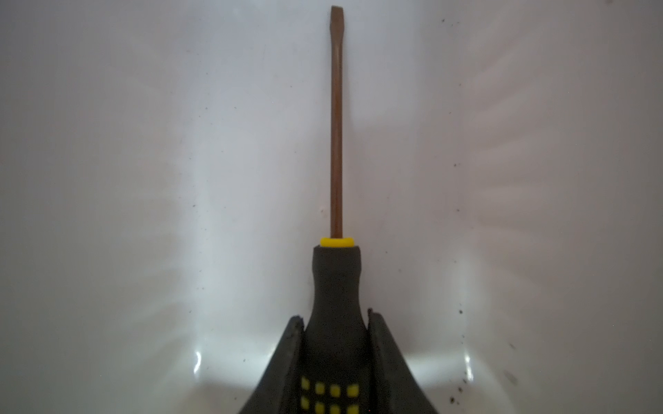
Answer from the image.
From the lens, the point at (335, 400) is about 7 cm away.
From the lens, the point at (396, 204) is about 11 cm away.
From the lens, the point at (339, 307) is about 9 cm away.
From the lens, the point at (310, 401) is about 8 cm away.
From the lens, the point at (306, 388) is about 8 cm away.
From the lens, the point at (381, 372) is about 7 cm away.
